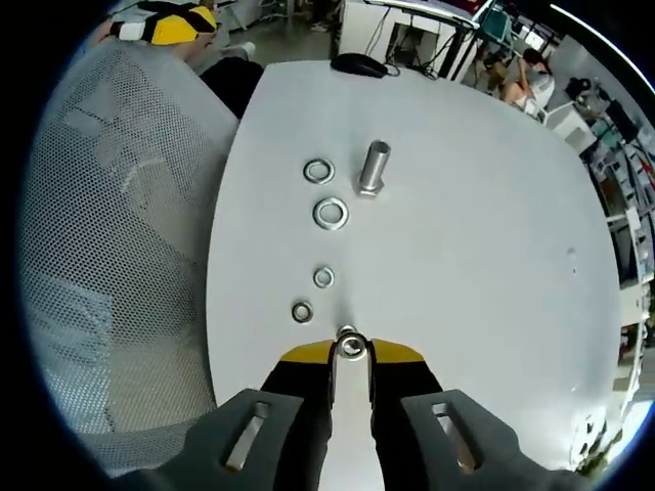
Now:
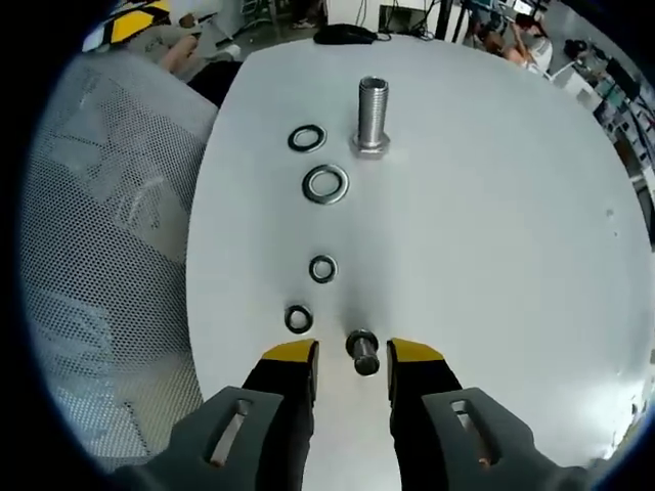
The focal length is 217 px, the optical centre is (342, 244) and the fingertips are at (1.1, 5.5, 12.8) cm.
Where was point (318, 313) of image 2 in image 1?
[317, 310]
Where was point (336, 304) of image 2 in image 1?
[331, 305]
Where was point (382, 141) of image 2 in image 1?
[378, 185]
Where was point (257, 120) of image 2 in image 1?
[275, 143]
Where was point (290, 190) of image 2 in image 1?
[301, 214]
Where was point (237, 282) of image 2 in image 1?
[254, 282]
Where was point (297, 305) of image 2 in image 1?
[301, 302]
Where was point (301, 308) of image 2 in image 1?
[304, 304]
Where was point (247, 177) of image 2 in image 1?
[265, 197]
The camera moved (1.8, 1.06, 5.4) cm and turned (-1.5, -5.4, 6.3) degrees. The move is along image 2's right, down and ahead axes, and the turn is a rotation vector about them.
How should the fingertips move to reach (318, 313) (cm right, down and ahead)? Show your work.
Same point in image 1: (317, 310)
Lens distortion: small
Corrected for the turn = (317, 310) rotated by (1.5, 5.4, -6.3) degrees = (345, 305)
Disparity in x = 345 − 318 = 27 px
Pixels from centre = 345 − 342 = 3 px
Depth = (focal length × move right − pixels from centre × move ahead) / disparity = (217 × 1.8 − 3 × 5.4) / 27 = (390.6 − 16.2) / 27 = 374.4 / 27 = 13.9 cm
Right of the camera ≈ -1.6 cm
Down from the camera ≈ 4.6 cm
Offset = (right, down, depth) − fingertips = (-1.6, 4.6, 13.9) − (1.1, 5.5, 12.8) = (-2.7, -0.9, 1.1) cm
If I closed now, would that point be between the fingertips? maybe
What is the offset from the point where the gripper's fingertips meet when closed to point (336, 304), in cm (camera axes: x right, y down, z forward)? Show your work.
Same point in image 1: (331, 305)
Lens distortion: small
Corrected for the turn = (331, 305) rotated by (1.5, 5.4, -6.3) degrees = (358, 299)
Disparity in x = 358 − 336 = 22 px
Pixels from centre = 358 − 342 = 16 px
Depth = (focal length × move right − pixels from centre × move ahead) / disparity = (217 × 1.8 − 16 × 5.4) / 22 = (390.6 − 86.4) / 22 = 304.2 / 22 = 13.8 cm
Right of the camera = (x − centre x) × depth / focal length = (336 − 342) × 13.8 / 217 = -0.4 cm
Down from the camera = (y − centre y) × depth / focal length = (304 − 244) × 13.8 / 217 = 3.8 cm
Offset = (right, down, depth) − fingertips = (-0.4, 3.8, 13.8) − (1.1, 5.5, 12.8) = (-1.5, -1.7, 1.0) cm
If I closed now, would that point be between the fingertips? maybe
